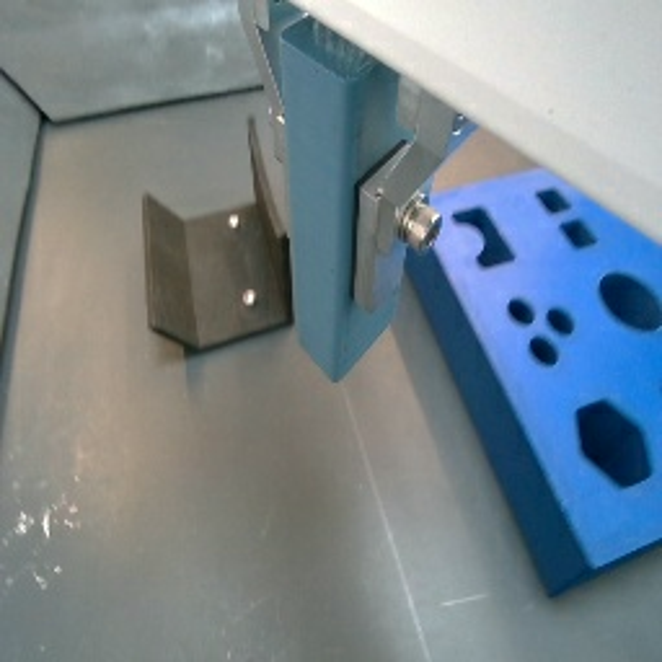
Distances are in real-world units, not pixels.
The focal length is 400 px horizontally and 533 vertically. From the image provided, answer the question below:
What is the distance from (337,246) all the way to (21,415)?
0.28 m

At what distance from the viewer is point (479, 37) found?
6.6cm

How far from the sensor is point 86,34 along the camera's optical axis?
46.2 cm

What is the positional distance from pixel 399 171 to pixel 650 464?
221 millimetres

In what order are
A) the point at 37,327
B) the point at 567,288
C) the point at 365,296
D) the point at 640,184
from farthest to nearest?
the point at 37,327 → the point at 567,288 → the point at 365,296 → the point at 640,184

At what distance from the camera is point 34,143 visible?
1.470 feet

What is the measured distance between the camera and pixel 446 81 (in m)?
0.07

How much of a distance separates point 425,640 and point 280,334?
0.19m

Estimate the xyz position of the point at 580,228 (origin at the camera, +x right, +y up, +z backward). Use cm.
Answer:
(21.1, 6.3, -32.8)

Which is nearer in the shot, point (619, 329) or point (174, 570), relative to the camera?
point (174, 570)

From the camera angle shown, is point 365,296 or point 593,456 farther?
point 593,456

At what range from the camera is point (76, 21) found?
458 mm

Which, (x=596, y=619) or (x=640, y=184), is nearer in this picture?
(x=640, y=184)

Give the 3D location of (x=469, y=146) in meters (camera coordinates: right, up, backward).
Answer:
(0.168, 0.160, -0.462)

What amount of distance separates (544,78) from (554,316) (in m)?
0.26

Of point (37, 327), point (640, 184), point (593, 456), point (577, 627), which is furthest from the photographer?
point (37, 327)

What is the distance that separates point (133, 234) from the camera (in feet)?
1.26

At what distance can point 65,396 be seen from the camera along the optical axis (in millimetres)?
300

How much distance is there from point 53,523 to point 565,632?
1.036 feet

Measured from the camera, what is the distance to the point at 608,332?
0.27m

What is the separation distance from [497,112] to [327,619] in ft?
0.75

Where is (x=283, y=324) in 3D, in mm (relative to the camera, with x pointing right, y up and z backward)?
(-33, 4, -330)

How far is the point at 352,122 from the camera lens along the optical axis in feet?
0.34
